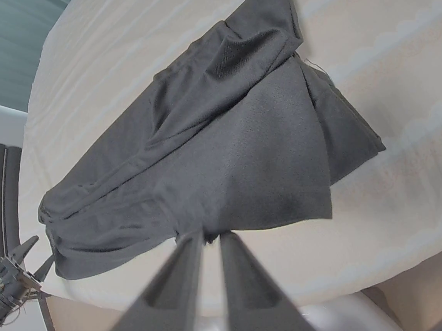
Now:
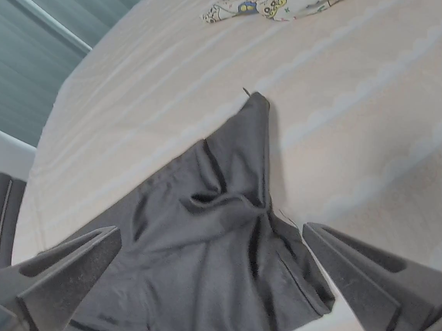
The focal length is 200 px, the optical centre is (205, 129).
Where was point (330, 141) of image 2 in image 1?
[346, 8]
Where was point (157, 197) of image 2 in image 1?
[177, 83]
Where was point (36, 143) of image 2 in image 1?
[25, 107]
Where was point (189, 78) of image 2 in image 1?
out of view
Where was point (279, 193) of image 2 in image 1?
[306, 52]
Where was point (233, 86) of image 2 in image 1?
out of view
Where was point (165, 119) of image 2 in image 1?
[176, 19]
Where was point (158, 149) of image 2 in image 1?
[172, 46]
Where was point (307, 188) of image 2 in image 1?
[332, 44]
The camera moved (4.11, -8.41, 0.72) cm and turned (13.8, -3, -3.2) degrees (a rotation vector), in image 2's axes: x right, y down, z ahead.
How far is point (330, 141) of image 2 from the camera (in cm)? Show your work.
In image 1: (346, 8)
Lens distortion: too large to triangulate
Depth: about 16.4 cm
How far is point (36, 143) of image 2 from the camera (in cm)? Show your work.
In image 1: (25, 107)
Lens distortion: too large to triangulate
Depth: about 196.6 cm
